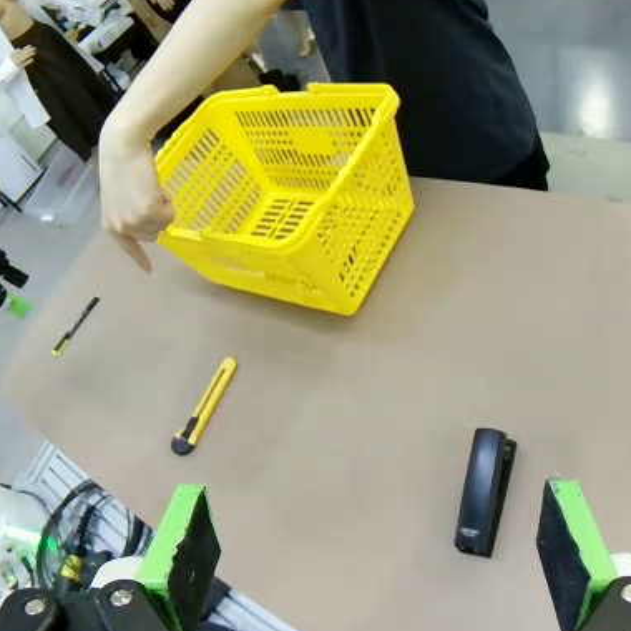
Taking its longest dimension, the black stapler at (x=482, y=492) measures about 0.11m.
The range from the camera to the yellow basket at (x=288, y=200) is 0.93m.
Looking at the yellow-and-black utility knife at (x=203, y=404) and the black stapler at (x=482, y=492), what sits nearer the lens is the black stapler.
